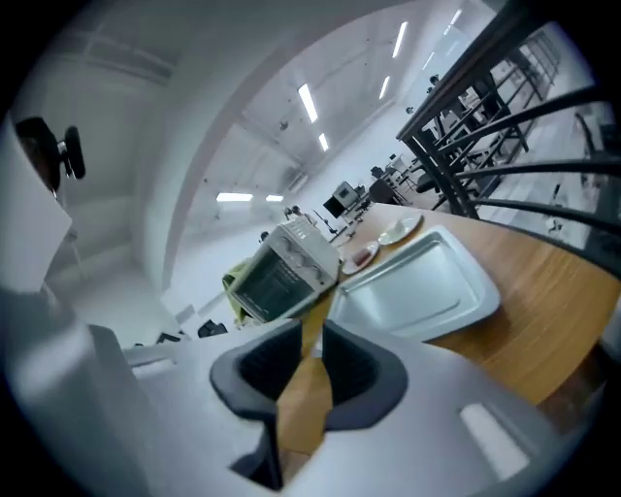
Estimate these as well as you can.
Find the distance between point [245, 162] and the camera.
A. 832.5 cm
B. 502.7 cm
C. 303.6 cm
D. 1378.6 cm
C.
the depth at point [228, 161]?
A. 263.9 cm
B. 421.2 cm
A.
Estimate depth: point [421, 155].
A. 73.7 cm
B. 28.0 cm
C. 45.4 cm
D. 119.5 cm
A.
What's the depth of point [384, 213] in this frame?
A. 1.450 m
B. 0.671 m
B.
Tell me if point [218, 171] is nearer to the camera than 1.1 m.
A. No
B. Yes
A.
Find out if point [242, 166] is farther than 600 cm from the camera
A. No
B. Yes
A.
